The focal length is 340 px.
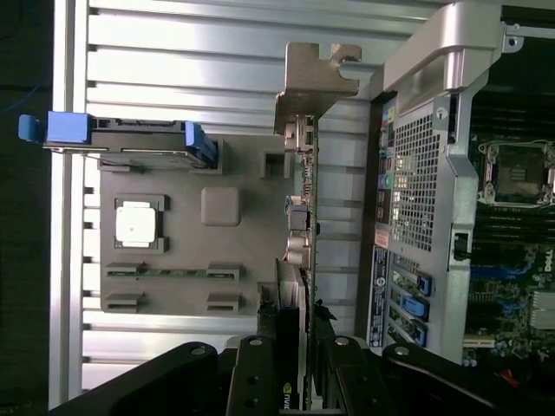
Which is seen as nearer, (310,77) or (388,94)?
(310,77)

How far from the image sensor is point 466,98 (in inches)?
9.77

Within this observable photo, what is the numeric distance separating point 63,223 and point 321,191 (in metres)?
0.298

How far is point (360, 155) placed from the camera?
1.321 feet

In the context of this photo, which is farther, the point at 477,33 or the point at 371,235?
the point at 371,235

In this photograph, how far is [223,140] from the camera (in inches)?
13.71

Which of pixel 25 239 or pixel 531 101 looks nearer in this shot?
pixel 531 101

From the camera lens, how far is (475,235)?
1.294 feet

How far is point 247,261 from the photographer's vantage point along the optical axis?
0.397 metres

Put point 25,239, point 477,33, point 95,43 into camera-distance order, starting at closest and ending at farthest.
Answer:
point 477,33, point 95,43, point 25,239

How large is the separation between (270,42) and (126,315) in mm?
360

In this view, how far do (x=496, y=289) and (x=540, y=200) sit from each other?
4.54 inches

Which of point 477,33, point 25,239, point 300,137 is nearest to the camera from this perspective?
point 300,137

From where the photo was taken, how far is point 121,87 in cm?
38.4

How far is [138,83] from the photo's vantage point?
0.385 metres

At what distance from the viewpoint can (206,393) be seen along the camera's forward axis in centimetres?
9.7

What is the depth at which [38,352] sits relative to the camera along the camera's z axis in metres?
1.220

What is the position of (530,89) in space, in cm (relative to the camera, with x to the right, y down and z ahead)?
(27.6, -13.3, 36.8)

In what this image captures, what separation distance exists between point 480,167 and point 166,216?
0.364 metres

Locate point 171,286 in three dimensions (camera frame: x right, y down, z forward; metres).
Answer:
(-0.122, 0.086, 0.393)

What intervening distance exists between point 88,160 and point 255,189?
0.193m

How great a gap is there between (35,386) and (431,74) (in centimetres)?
156.6

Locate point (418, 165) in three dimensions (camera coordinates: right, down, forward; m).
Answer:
(0.123, -0.040, 0.295)
